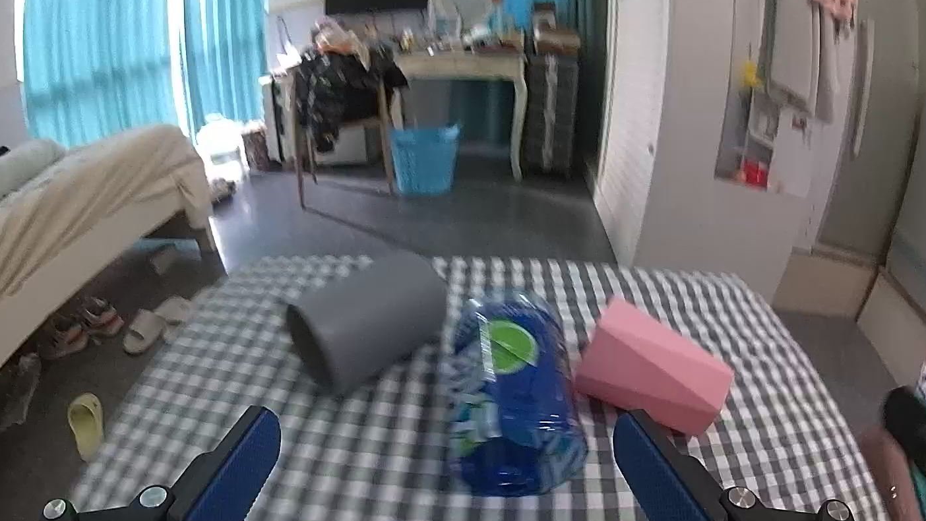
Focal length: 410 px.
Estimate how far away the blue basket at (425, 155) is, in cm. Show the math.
True span ≈ 30.2 cm
Edge pixels: (394, 162), (455, 159)
Apparent span = sqrt((455 - 394)^2 + (162 - 159)^2) = 61 px
Depth = focal length * true span / apparent span = 410 * 30.2 / 61 = 203.0 cm
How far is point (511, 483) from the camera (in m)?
0.189
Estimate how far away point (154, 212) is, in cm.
117.7
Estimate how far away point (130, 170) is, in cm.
103.5
